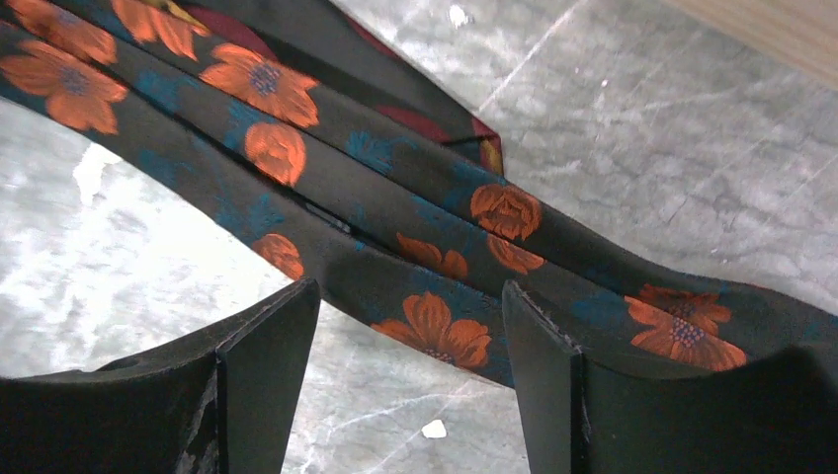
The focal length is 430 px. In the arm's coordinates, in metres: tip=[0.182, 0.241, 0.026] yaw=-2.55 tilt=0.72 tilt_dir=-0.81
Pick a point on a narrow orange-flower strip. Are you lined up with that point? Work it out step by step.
Narrow orange-flower strip: pixel (47, 74)
Going straight down, the gripper lands at: (412, 285)
Error right in the picture: about -0.132 m
Error up in the picture: about 0.076 m
Picture right, in the arm's axes = (cos(yaw), sin(yaw)) = (cos(-2.55), sin(-2.55)) = (-0.830, -0.558)
Picture up, in the arm's axes = (-sin(yaw), cos(yaw)) = (0.558, -0.830)
Move = error right * picture right + error up * picture up = -0.132 * (-0.830, -0.558) + 0.076 * (0.558, -0.830) = (0.152, 0.011) m
New position = tip + move = (0.182, 0.241) + (0.152, 0.011) = (0.334, 0.252) m
Length of the move = sqrt(0.152^2 + 0.011^2) = 0.152 m
Lined up (within 0.02 m)? 0.152 >= 0.02, so no
